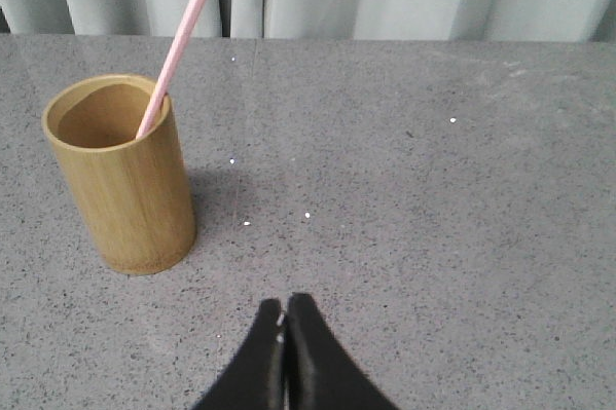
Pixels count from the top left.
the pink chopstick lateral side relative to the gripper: left
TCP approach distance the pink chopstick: 229 mm
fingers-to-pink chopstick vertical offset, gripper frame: up 31 mm
